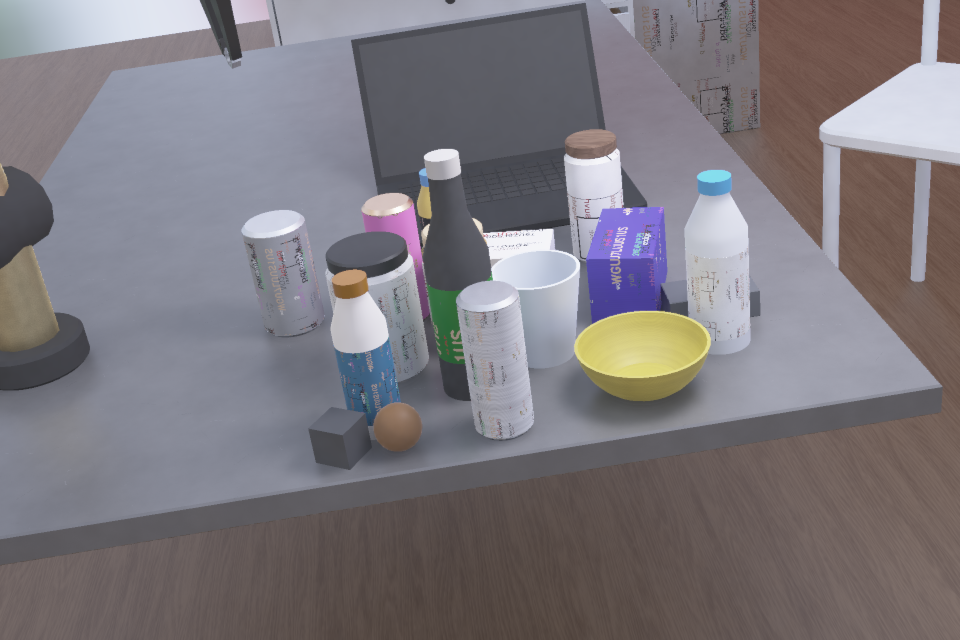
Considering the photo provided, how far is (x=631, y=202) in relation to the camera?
1.442 metres

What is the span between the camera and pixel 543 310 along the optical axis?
3.617ft

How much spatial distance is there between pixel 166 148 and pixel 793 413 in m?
1.217

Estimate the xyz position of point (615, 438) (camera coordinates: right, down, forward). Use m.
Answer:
(0.116, 0.102, 1.024)

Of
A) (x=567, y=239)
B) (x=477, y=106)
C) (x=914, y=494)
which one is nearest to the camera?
(x=567, y=239)

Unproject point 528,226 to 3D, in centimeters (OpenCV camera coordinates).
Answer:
(5.8, -11.2, 142.7)

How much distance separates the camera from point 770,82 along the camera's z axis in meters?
3.746

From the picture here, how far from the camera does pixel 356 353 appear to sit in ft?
3.368

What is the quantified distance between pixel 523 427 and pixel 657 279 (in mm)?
247

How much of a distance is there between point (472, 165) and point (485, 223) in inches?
7.59

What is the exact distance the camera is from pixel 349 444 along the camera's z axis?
102.4cm

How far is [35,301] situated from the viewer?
123.0 centimetres

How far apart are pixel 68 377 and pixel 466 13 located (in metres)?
1.908

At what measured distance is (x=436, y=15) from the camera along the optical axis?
2926mm

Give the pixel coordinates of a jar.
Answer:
(591, 183)

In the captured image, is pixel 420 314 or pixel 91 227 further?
pixel 91 227

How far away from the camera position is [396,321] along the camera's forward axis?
1.115m

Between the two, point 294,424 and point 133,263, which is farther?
point 133,263

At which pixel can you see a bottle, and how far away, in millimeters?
(451, 264), 1042 millimeters
